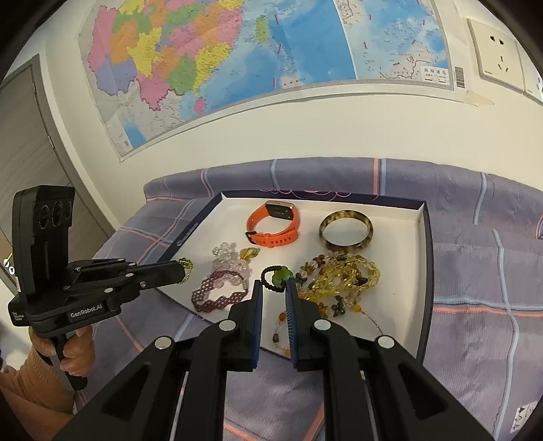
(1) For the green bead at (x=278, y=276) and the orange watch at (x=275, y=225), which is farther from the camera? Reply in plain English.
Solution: Of the green bead at (x=278, y=276) and the orange watch at (x=275, y=225), the one sitting further away is the orange watch.
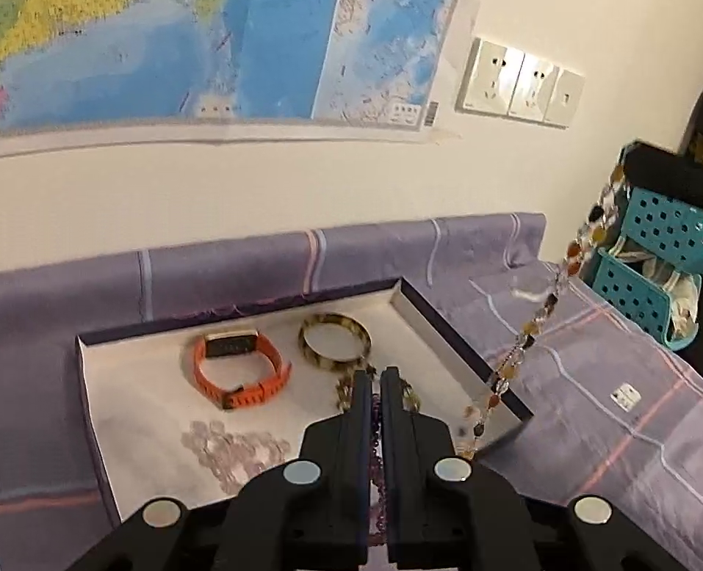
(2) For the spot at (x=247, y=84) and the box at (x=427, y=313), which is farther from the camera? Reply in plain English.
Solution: Of the spot at (x=247, y=84) and the box at (x=427, y=313), the one sitting further away is the box at (x=427, y=313).
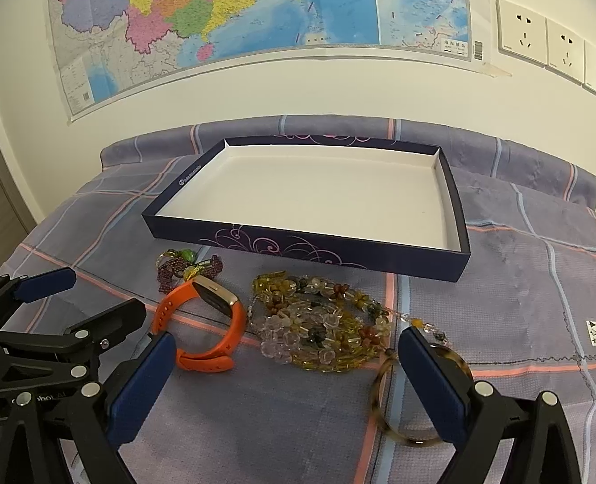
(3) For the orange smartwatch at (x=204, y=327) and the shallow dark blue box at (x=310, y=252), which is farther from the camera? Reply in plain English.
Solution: Of the orange smartwatch at (x=204, y=327) and the shallow dark blue box at (x=310, y=252), the one sitting further away is the shallow dark blue box.
